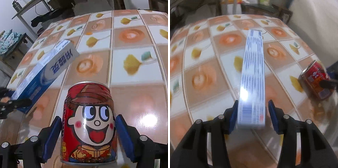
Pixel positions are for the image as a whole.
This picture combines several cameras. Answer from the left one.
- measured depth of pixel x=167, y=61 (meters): 0.152
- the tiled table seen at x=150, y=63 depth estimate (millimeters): 167
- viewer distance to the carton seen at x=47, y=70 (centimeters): 22.8
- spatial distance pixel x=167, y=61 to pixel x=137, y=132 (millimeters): 157
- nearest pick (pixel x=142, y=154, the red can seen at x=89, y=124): pixel x=142, y=154
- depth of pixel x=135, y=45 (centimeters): 20.6
